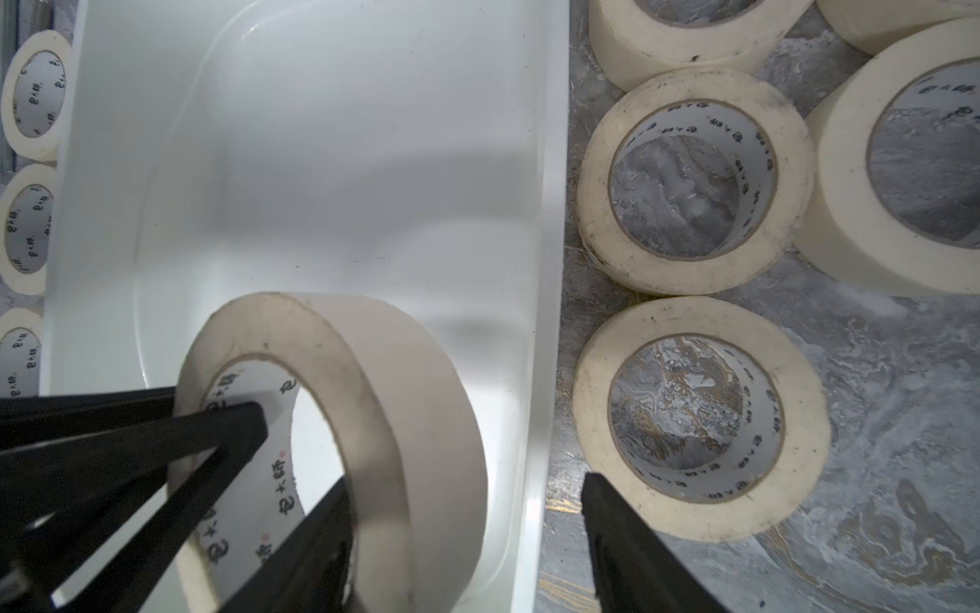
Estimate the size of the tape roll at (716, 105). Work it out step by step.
Actual span ≈ 11.4 cm
Edge pixels: (695, 69), (695, 294)
Span in the image = 294 - 69 = 225 px
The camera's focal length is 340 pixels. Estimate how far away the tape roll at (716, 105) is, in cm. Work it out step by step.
Distance from the camera = focal length · actual span / span in the image = 340 · 11.4 / 225 = 17.2 cm
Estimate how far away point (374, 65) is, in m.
0.27
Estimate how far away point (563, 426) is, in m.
0.23
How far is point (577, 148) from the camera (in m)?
0.23
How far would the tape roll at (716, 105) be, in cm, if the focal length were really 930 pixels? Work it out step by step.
Distance from the camera = focal length · actual span / span in the image = 930 · 11.4 / 225 = 47.1 cm
